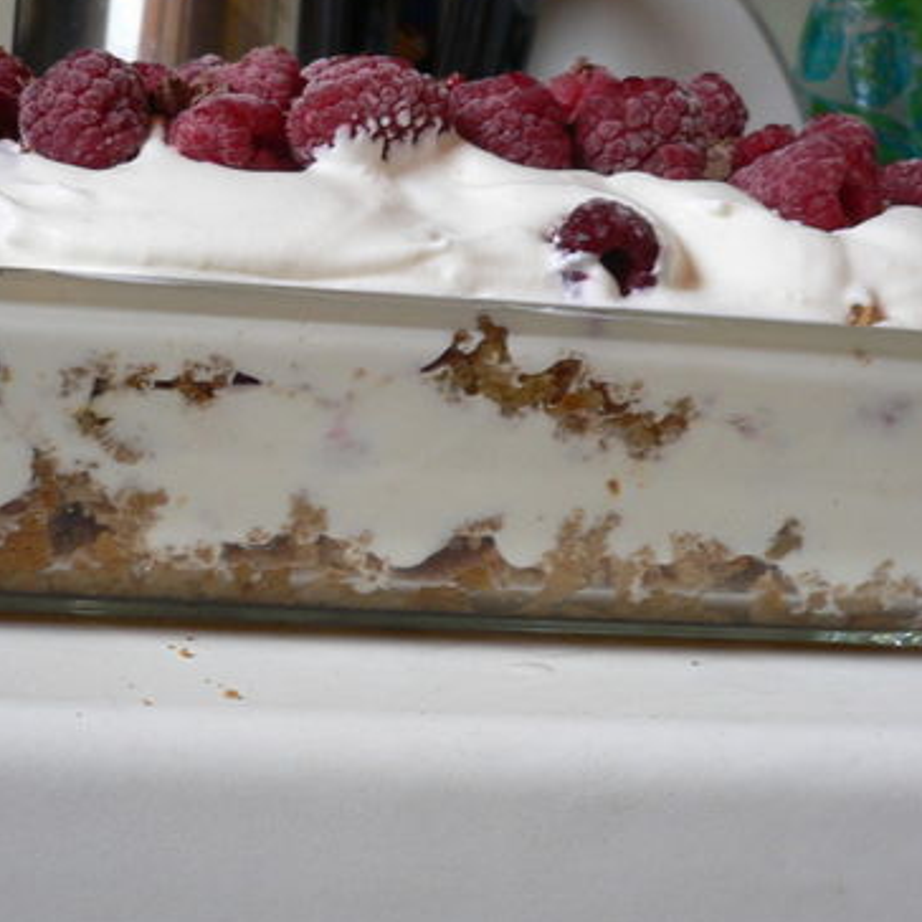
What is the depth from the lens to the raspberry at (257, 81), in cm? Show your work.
Edges: (219, 78), (304, 78)
Real size across the view: about 1.6 cm
Size in the image = 304 - 219 = 85 px
Focal length: about 1640 px
Depth = focal length * real size / size in the image = 1640 * 1.6 / 85 = 30.9 cm
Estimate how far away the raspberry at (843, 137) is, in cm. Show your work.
Edges: (807, 121), (879, 154)
Real size across the view: about 1.5 cm
Size in the image = sqrt((879 - 807)^2 + (154 - 121)^2) = 79 px
Depth = focal length * real size / size in the image = 1640 * 1.5 / 79 = 31.1 cm
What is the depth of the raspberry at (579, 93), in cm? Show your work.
Edges: (565, 116), (613, 72)
Real size across the view: about 1.3 cm
Size in the image = sqrt((613 - 565)^2 + (116 - 72)^2) = 65 px
Depth = focal length * real size / size in the image = 1640 * 1.3 / 65 = 32.8 cm
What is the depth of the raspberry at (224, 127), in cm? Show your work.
Edges: (167, 130), (287, 138)
Real size across the view: about 2.1 cm
Size in the image = sqrt((287 - 167)^2 + (138 - 130)^2) = 120 px
Depth = focal length * real size / size in the image = 1640 * 2.1 / 120 = 28.7 cm
